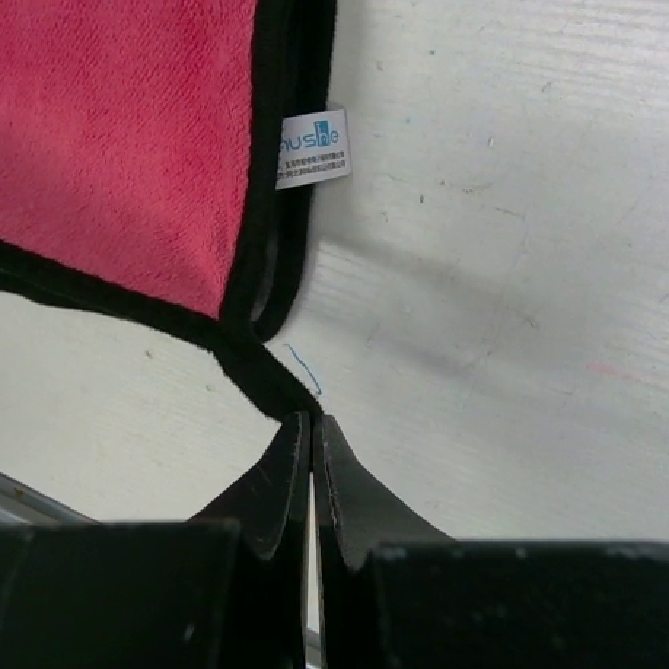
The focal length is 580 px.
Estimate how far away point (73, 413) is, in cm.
28.7
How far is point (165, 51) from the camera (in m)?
0.185
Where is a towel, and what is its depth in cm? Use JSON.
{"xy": [67, 152], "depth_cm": 21.0}
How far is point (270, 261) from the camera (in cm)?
20.5
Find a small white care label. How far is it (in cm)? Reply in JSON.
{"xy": [314, 145], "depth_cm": 18.3}
